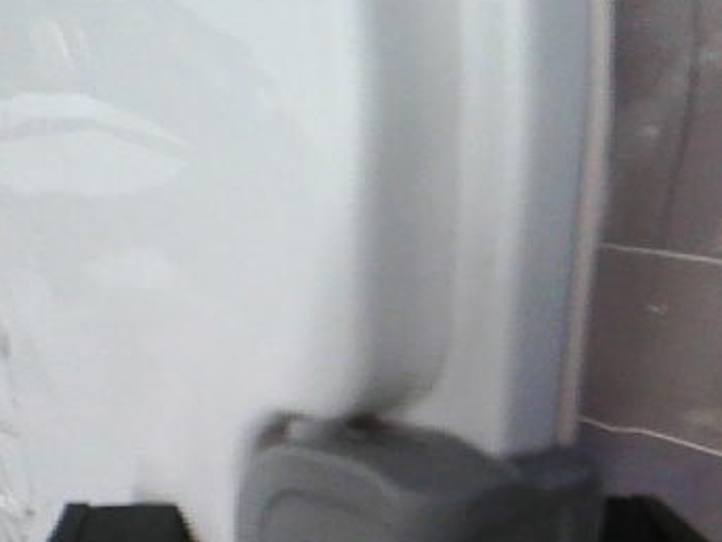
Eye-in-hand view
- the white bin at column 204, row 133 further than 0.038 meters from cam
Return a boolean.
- True
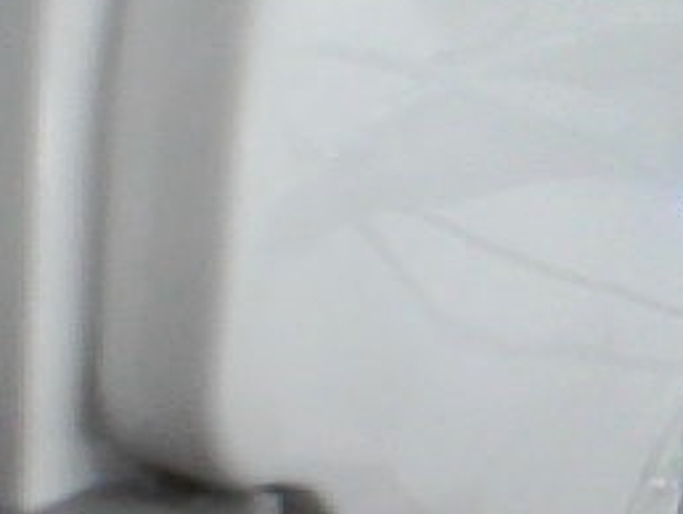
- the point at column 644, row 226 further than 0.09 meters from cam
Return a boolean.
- True
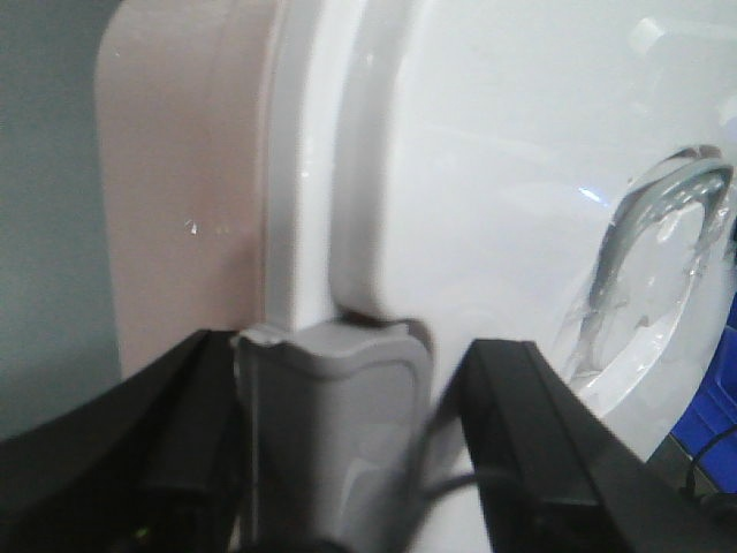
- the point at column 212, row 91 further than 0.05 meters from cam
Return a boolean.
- True
